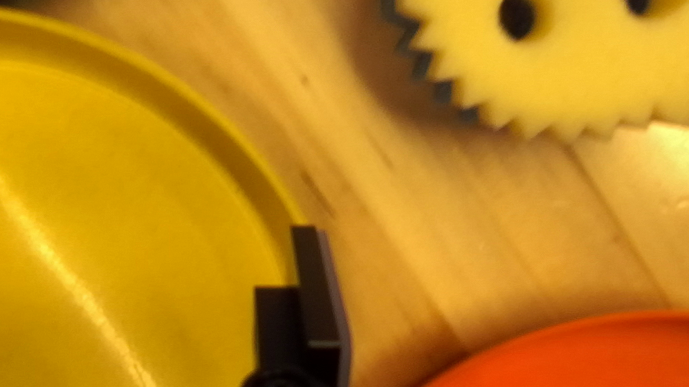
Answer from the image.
What's the z-distance of the smiley sponge located at column 584, row 22 from the camera? In cm, please. Leave out the unit.
=> 22.6
What's the distance to the surface at column 288, row 211 from the camera position? In cm, please. Leave out the unit.
=> 23.6
Less than 50 cm between the lens and the surface at column 429, row 301? (yes/no)
=> yes
I want to know how far the surface at column 69, row 140 is from the camera. In cm, please. Leave out the unit.
=> 24.5
Give the depth of the surface at column 93, row 323 relative to the camera. In cm, please. Leave out the unit.
=> 25.6
How much distance separates the camera from the surface at column 388, row 32? In cm, please. Leave out the unit.
=> 25.8
Looking at this photo, what's the depth of the surface at column 365, row 165? In cm, please. Leave out the unit.
=> 26.4
depth of the surface at column 427, row 218
In cm, please. Leave out the unit.
=> 27.0
